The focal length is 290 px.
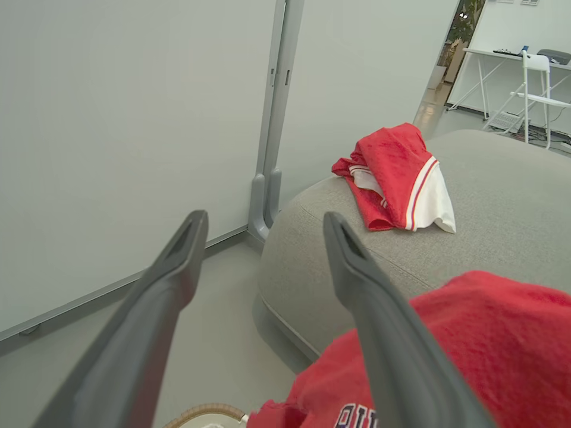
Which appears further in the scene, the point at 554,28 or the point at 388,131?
the point at 554,28

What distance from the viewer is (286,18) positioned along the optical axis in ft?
2.010

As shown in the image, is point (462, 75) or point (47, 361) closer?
point (47, 361)

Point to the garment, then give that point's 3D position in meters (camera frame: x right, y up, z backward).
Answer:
(400, 179), at (0.173, 0.053, -0.456)

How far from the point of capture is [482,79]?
3572mm

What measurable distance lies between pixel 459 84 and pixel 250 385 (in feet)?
14.598

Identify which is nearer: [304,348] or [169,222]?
[304,348]

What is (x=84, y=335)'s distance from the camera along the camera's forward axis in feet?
1.802

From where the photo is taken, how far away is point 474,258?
1.313ft

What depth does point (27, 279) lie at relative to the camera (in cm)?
44.5

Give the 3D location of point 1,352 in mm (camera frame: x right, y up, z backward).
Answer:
(-532, -263, -485)

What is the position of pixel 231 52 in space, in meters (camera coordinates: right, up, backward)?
(-0.103, 0.315, -0.545)

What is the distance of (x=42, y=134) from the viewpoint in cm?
37.1

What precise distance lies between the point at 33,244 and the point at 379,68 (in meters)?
1.043

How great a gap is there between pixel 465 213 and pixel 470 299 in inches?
16.09

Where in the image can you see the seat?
[518,195]

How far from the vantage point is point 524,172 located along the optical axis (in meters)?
0.697

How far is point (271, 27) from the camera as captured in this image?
1.934 ft

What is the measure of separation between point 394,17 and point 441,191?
2.354 ft
